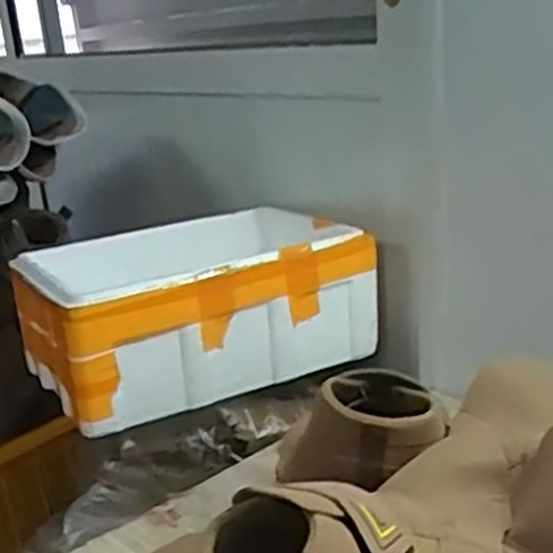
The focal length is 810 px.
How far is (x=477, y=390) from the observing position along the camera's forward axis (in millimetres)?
739

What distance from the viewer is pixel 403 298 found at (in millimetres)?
1079

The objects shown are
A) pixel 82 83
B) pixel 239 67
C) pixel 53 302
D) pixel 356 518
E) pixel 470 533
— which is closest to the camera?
pixel 356 518

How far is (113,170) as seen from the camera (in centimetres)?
194.4

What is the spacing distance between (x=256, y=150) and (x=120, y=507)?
29.90 inches

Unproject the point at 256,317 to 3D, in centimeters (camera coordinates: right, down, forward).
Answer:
(-2.4, 4.9, 96.7)

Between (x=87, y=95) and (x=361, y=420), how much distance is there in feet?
4.123

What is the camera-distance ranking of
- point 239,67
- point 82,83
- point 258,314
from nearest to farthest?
1. point 258,314
2. point 239,67
3. point 82,83

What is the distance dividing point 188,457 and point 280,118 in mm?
622

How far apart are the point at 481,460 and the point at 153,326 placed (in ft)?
1.359

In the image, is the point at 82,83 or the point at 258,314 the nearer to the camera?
the point at 258,314

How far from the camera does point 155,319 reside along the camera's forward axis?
0.892m

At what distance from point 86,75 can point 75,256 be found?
741 millimetres

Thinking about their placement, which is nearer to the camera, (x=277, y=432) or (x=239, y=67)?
(x=277, y=432)

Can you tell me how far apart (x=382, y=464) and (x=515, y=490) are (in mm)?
121

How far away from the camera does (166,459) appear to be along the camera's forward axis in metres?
0.985

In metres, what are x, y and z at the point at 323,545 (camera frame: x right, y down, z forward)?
(0.027, 0.154, 0.460)

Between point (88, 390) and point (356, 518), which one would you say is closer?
point (356, 518)

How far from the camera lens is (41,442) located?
1.354 meters

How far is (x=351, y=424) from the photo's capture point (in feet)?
2.234

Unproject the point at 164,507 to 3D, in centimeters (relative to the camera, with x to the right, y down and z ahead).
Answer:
(-11.4, 23.7, 81.3)

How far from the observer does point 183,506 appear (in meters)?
0.816

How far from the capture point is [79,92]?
5.730 feet
